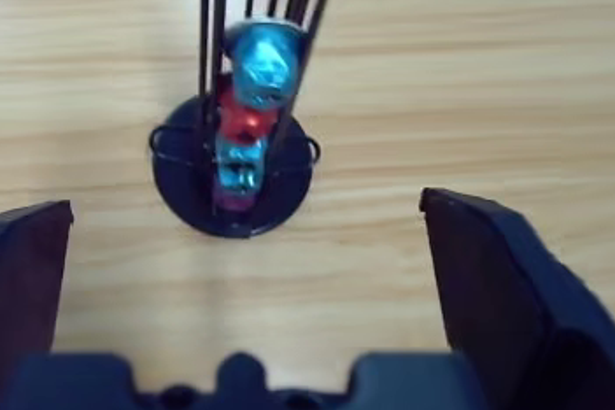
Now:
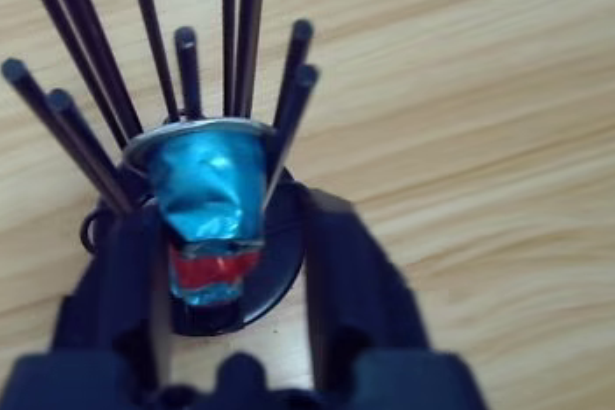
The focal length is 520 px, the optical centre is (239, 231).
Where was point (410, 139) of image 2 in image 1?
[397, 134]
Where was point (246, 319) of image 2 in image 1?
[252, 231]
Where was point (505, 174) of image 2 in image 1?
[461, 174]
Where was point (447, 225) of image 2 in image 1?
[412, 199]
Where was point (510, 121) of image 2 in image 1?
[472, 139]
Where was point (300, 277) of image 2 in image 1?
[297, 212]
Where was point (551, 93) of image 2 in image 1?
[505, 126]
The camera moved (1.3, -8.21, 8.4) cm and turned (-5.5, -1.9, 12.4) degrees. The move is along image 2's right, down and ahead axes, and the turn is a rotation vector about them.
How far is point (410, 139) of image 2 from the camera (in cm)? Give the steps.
Same point in image 1: (397, 134)
Lens distortion: small
Corrected for the turn = (397, 134) rotated by (5.5, 1.9, -12.4) degrees = (389, 45)
Parallax in y = 45 - 139 = -94 px
Pixels from centre = 45 - 231 = -186 px
Depth = (focal length * move down - pixels from centre * move ahead) / parallax = (520 * (-8.21) - (-186) * 8.4) / (-94) = (-4269.2 - (-1562.4)) / (-94) = -2706.8 / (-94) = 28.8 cm
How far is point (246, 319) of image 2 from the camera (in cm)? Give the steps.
Same point in image 1: (252, 231)
Lens distortion: small
Corrected for the turn = (252, 231) rotated by (5.5, 1.9, -12.4) degrees = (264, 177)
Parallax in y = 177 - 319 = -142 px
Pixels from centre = 177 - 231 = -54 px
Depth = (focal length * move down - pixels from centre * move ahead) / parallax = (520 * (-8.21) - (-54) * 8.4) / (-142) = (-4269.2 - (-453.6)) / (-142) = -3815.6 / (-142) = 26.9 cm
